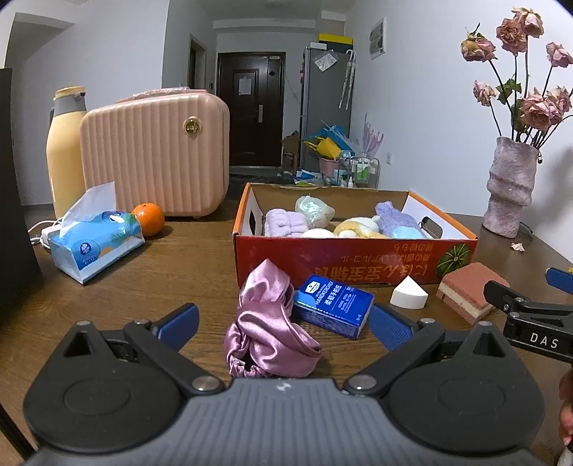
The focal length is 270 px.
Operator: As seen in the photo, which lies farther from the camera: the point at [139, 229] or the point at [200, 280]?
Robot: point at [139, 229]
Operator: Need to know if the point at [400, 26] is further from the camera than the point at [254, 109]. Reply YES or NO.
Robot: NO
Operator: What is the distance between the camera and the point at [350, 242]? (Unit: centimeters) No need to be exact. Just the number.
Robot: 29
